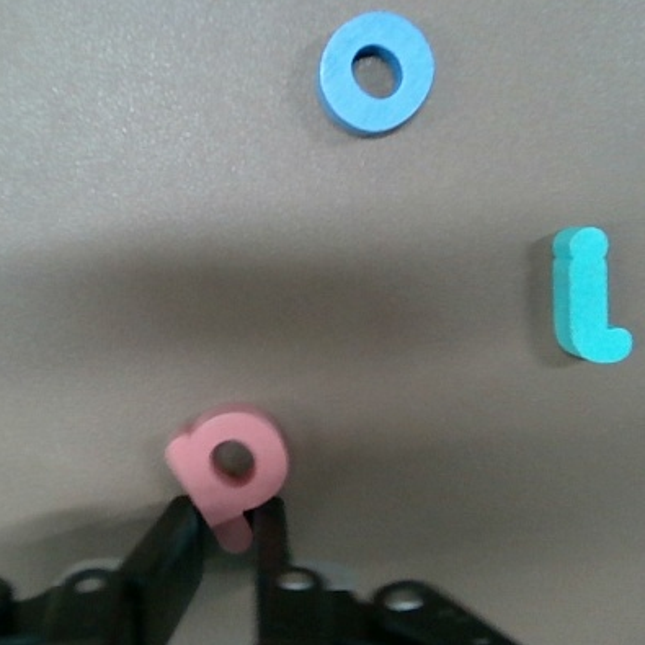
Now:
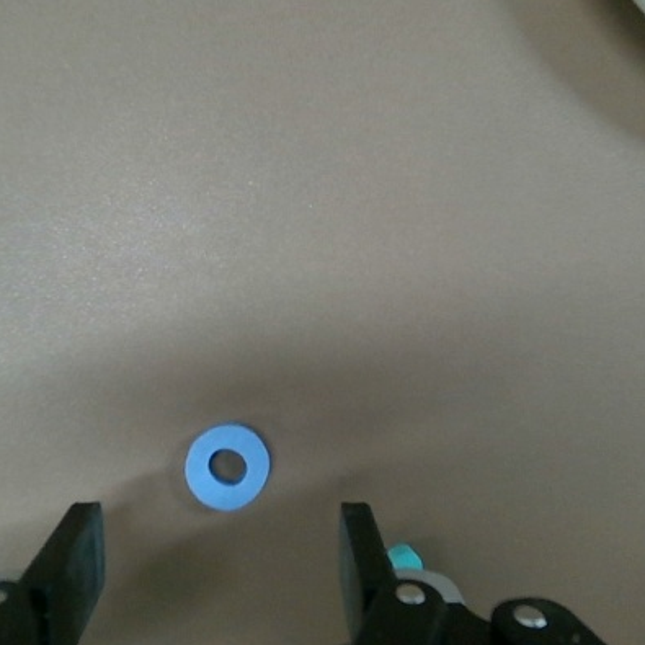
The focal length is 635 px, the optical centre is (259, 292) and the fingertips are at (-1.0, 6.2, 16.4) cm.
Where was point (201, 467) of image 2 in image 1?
[342, 67]
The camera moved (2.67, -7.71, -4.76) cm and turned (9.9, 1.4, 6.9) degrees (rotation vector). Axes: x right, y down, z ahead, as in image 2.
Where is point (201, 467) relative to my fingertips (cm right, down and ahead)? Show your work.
Match in image 1: (342, 67)
Lens distortion: small
Without the rotation = (342, 67) rotated by (-9.9, -1.4, -6.9) degrees = (303, 178)
Parallax in y = 178 - 467 = -289 px
Pixels from centre = 178 - 292 = -114 px
Depth = (focal length * move down - pixels from centre * move ahead) / parallax = (635 * (-7.71) - (-114) * (-4.76)) / (-289) = (-4895.85 - 542.64) / (-289) = -5438.49 / (-289) = 18.8 cm
Right of the camera = (x - centre x) * depth / focal length = (201 - 259) * 18.8 / 635 = -1.7 cm
Down from the camera = (y - centre y) * depth / focal length = (467 - 292) * 18.8 / 635 = 5.2 cm
From the fingertips = (right, down, depth) - fingertips = (-1.7, 5.2, 18.8) - (-1.0, 6.2, 16.4) = (-0.7, -1.0, 2.4) cm
Is that point where the fingertips would close? no
